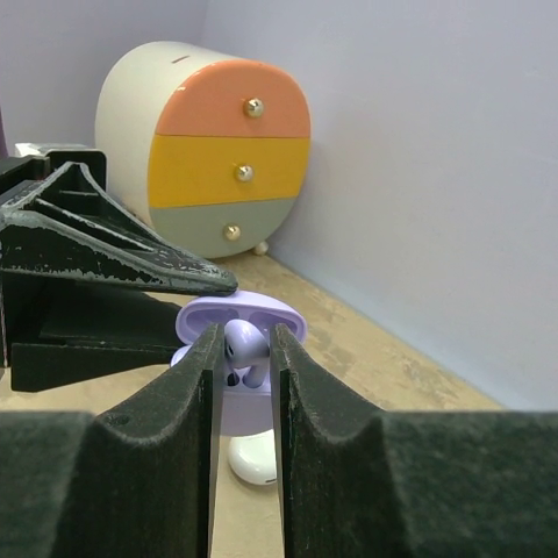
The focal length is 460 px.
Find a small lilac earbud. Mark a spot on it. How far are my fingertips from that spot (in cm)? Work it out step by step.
Where the fingertips would meet: pixel (247, 333), depth ≈ 15.0 cm
Small lilac earbud: pixel (247, 345), depth ≈ 14.7 cm
Ahead = object depth − fingertip depth = 14.7 − 15.0 = -0.3 cm
Right of the fingertips ≈ 0.0 cm
Down from the fingertips ≈ 0.4 cm
Distance = √(ahead² + right² + down²) = √((-0.3)² + 0.0² + 0.4²) = 0.5 cm
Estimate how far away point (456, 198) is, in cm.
50.0
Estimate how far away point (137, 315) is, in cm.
18.2
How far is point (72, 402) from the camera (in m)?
0.38
